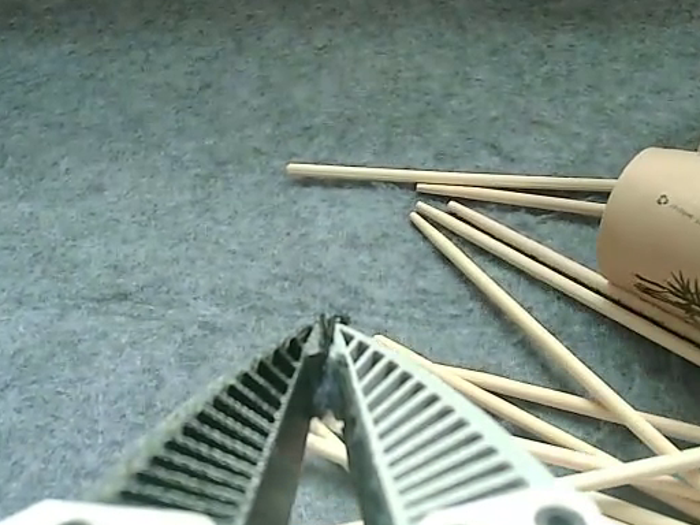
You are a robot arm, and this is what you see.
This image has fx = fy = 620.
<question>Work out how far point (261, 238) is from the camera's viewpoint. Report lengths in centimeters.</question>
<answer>27.5 centimeters, roughly.</answer>
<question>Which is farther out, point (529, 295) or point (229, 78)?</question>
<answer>Point (229, 78), by depth.</answer>
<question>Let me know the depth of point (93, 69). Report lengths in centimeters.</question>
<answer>Point (93, 69) sits about 36.2 centimeters away.</answer>
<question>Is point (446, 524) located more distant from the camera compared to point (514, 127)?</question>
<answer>no</answer>
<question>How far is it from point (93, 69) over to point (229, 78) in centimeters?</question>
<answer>It comes to 8.5 centimeters.</answer>
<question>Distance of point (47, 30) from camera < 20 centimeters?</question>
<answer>no</answer>
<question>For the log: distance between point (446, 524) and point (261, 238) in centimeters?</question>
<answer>Somewhere around 20.9 centimeters.</answer>
